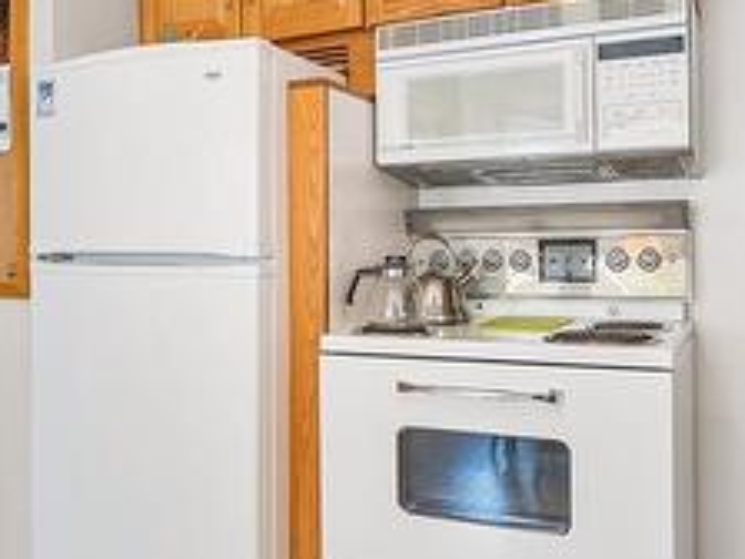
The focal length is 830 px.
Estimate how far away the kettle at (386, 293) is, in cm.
222.5
